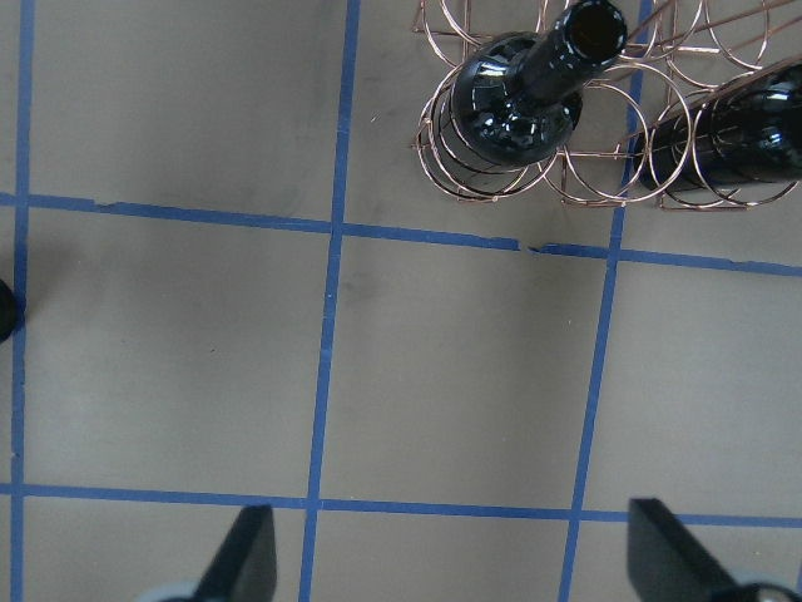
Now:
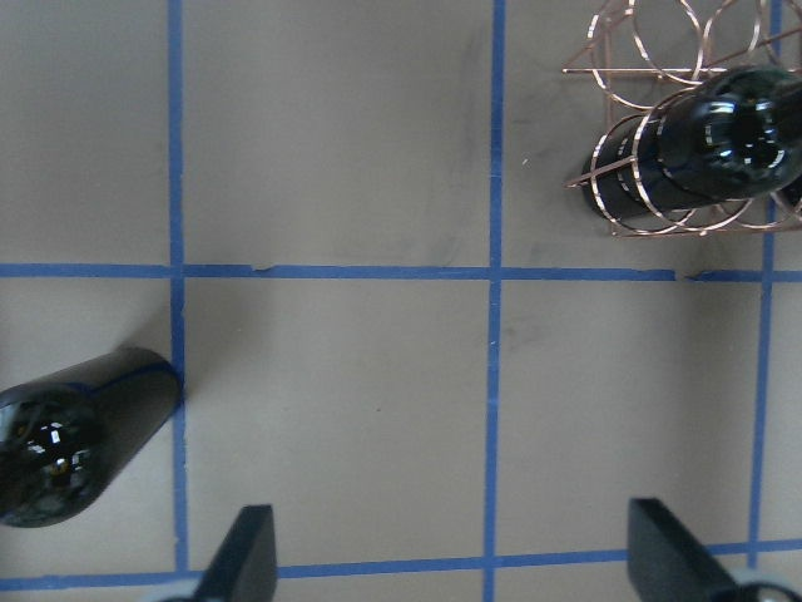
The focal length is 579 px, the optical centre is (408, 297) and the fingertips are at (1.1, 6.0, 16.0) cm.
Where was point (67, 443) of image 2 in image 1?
out of view
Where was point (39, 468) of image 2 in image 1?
out of view
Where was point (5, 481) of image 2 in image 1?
out of view
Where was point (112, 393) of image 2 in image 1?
out of view
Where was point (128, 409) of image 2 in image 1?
out of view
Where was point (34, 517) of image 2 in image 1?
out of view
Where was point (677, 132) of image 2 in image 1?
[456, 95]
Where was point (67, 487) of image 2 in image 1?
out of view
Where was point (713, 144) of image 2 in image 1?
[478, 109]
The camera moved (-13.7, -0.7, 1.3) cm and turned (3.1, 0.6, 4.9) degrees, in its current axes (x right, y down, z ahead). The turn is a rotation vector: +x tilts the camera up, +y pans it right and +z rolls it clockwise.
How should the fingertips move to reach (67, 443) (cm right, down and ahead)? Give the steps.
Same point in image 1: out of view, so can't triangulate
Depth ≈ 27.7 cm
Right of the camera = (x - centre x) * depth / focal length = (67 - 408) * 27.7 / 579 = -16.3 cm
Down from the camera = (y - centre y) * depth / focal length = (443 - 297) * 27.7 / 579 = 7.0 cm
From the fingertips = (right, down, depth) - fingertips = (-16.3, 7.0, 27.7) - (1.1, 6.0, 16.0) = (-17.4, 1.0, 11.7) cm
Between the fingers? no
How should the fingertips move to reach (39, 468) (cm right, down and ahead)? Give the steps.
Same point in image 1: out of view, so can't triangulate
Depth ≈ 26.5 cm
Right of the camera = (x - centre x) * depth / focal length = (39 - 408) * 26.5 / 579 = -16.9 cm
Down from the camera = (y - centre y) * depth / focal length = (468 - 297) * 26.5 / 579 = 7.8 cm
From the fingertips = (right, down, depth) - fingertips = (-16.9, 7.8, 26.5) - (1.1, 6.0, 16.0) = (-18.0, 1.8, 10.5) cm
Between the fingers? no
